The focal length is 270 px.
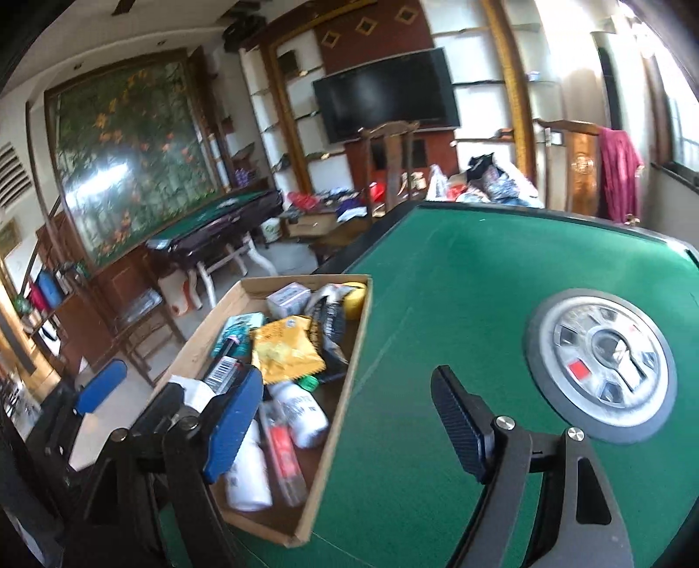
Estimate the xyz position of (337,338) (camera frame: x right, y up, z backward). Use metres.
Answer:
(-0.010, -0.046, -0.293)

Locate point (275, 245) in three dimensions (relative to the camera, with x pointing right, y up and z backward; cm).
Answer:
(-79.8, 56.5, -292.4)

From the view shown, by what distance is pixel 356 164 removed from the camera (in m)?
2.414

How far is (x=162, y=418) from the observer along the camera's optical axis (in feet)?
0.370

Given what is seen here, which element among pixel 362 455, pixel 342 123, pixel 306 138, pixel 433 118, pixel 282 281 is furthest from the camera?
pixel 306 138

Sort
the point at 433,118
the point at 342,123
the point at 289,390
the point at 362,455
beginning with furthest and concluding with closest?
the point at 342,123 → the point at 433,118 → the point at 289,390 → the point at 362,455

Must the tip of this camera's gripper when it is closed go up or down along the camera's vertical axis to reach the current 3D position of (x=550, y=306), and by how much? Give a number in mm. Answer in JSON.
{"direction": "up", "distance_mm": 24}

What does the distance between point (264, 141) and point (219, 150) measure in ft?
2.291

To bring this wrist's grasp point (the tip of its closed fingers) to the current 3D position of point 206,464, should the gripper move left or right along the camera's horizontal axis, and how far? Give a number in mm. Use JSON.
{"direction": "left", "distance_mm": 39}

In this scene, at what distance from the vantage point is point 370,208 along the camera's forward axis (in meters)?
1.012

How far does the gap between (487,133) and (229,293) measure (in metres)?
2.200

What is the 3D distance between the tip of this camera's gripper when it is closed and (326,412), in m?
0.112

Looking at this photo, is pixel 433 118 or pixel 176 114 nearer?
pixel 433 118

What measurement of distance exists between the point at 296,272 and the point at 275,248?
0.769m

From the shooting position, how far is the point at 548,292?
28.5 centimetres

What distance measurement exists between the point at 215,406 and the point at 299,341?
0.148 m

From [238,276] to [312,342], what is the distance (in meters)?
2.424

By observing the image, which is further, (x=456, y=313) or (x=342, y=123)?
(x=342, y=123)

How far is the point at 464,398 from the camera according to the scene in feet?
0.273

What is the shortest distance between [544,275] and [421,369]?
0.805 ft

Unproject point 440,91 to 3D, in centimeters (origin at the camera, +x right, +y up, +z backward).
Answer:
(70.3, 153.3, -150.5)

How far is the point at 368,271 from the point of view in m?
0.434

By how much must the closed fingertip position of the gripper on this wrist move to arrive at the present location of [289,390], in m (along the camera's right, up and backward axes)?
(-0.049, -0.043, -0.084)

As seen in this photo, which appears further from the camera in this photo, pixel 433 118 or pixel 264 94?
pixel 264 94

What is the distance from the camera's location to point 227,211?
1.485m

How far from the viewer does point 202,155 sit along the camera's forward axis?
2.591 meters

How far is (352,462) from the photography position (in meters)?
0.187
